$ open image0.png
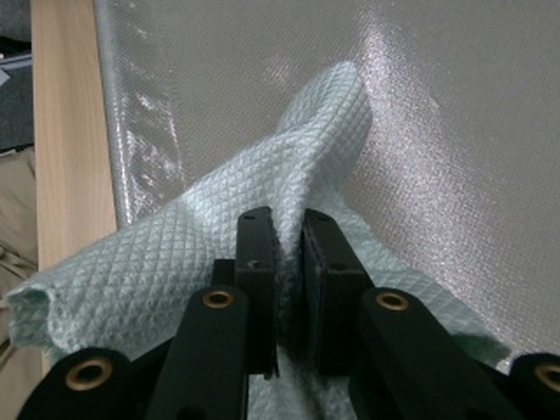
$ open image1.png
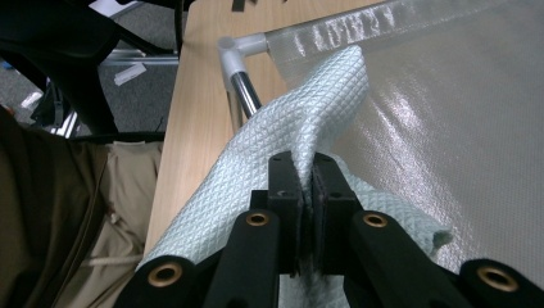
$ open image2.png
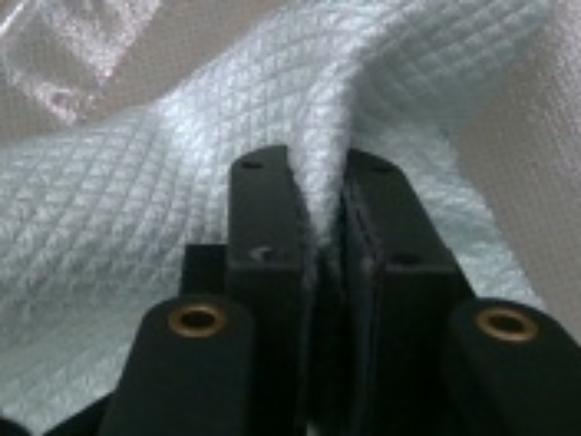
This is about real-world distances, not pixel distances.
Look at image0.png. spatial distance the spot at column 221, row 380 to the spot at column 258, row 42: 392 millimeters
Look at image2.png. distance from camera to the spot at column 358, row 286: 85 millimeters
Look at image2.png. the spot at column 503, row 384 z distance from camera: 65 millimeters
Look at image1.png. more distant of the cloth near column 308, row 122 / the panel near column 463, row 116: The panel
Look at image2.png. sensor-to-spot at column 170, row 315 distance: 72 millimeters
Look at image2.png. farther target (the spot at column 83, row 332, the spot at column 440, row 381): The spot at column 83, row 332
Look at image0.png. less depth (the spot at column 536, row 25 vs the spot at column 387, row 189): The spot at column 387, row 189
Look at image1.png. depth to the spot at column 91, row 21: 403 millimeters
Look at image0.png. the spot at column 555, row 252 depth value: 316 millimeters
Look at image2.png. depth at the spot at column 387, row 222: 86 millimeters
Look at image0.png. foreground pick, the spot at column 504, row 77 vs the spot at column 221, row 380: The spot at column 221, row 380
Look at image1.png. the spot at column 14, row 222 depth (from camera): 310 millimeters
